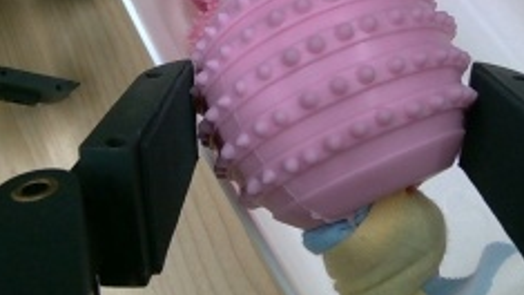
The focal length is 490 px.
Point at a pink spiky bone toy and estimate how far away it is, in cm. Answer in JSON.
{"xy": [335, 97], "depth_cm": 8.1}
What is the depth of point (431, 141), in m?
0.085
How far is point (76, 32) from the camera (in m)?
0.292
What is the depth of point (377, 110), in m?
0.080
